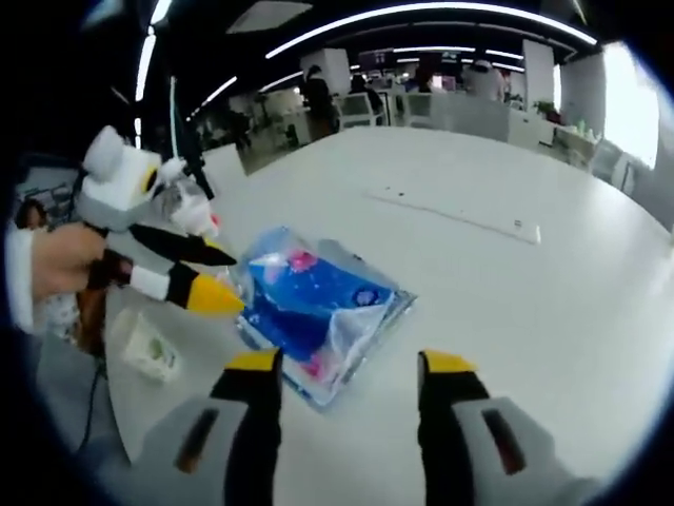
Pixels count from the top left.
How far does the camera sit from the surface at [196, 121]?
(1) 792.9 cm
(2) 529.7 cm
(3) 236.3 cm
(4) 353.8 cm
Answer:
(4)
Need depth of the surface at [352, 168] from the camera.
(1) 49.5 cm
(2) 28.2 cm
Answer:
(1)
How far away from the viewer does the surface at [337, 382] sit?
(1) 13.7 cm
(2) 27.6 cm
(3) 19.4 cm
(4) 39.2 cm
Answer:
(1)
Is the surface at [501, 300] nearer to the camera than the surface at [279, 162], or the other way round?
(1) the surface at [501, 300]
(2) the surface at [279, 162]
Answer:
(1)
